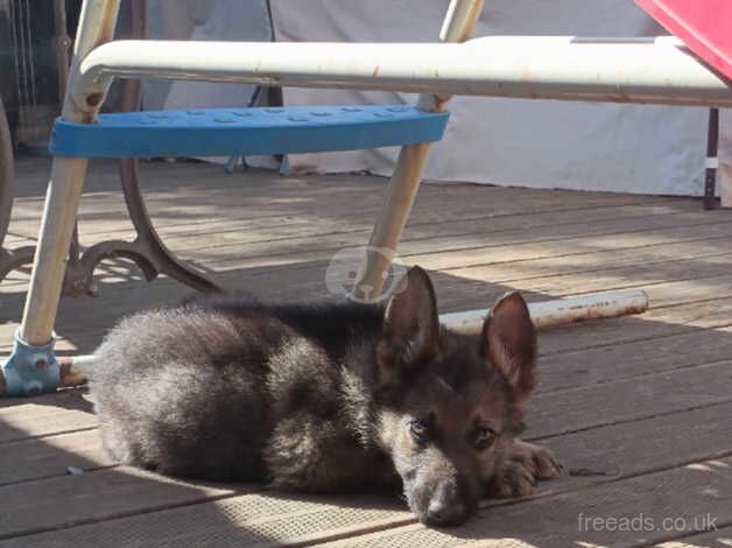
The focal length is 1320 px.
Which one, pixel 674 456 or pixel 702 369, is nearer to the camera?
pixel 674 456

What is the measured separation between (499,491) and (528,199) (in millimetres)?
4116

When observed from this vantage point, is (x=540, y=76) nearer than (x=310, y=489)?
Yes

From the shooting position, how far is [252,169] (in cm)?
763

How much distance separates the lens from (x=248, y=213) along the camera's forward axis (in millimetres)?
5910

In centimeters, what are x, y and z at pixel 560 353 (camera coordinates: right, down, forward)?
(47, 20, 324)

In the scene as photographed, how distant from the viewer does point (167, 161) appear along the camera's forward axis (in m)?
8.11

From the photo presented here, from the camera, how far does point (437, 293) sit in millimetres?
4090

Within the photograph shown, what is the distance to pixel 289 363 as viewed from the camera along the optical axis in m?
2.35

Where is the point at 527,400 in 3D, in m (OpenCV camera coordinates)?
(0.28, 0.22, 2.34)

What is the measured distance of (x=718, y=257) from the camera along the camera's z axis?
15.3ft

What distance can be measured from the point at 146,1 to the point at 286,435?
1921mm

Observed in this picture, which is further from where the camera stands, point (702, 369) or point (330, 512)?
point (702, 369)

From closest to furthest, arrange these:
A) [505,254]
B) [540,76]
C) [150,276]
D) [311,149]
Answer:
[540,76]
[311,149]
[150,276]
[505,254]

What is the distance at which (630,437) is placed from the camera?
258cm

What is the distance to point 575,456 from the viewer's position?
8.14 ft

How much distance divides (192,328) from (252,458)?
0.31 m

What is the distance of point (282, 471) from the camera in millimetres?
2279

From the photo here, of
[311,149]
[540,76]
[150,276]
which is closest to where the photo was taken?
[540,76]

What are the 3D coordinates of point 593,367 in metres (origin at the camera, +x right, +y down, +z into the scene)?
(0.54, 0.22, 3.12)

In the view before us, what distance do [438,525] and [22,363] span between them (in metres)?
1.14

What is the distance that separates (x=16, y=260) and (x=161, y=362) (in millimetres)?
1261

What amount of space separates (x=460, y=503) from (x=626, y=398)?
866 millimetres
